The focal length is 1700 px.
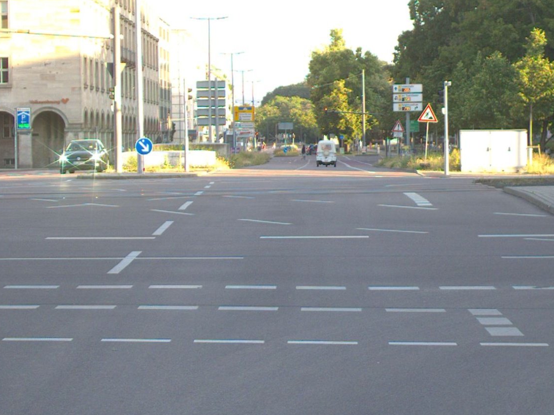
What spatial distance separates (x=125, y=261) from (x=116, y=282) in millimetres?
2319

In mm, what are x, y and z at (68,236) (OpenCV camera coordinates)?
(-2870, 388, 23390)

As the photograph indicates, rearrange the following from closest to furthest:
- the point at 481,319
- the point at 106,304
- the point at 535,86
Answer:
the point at 481,319 → the point at 106,304 → the point at 535,86

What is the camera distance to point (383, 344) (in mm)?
12299

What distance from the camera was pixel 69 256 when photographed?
19.9m

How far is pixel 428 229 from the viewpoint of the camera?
24.4 m

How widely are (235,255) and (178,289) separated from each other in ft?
12.2

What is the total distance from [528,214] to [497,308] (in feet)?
40.4

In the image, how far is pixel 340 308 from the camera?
14883 mm

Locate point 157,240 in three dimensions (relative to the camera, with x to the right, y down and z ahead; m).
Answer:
(-1.59, 0.44, 22.60)

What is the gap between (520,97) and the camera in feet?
243

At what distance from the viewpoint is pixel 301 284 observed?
16.8 metres

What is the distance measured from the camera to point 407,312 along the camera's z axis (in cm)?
1458

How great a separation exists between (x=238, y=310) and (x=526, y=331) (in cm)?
264

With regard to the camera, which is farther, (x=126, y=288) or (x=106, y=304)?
(x=126, y=288)

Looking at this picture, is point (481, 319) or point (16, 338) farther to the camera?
point (481, 319)

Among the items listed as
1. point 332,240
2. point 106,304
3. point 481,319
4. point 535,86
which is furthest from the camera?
point 535,86

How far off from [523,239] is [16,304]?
909 cm

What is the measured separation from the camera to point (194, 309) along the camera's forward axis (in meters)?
14.6

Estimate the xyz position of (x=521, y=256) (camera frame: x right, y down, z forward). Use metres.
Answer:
(2.86, 0.57, 19.84)

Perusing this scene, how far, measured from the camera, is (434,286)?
656 inches

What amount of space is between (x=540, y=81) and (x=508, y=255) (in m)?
53.0
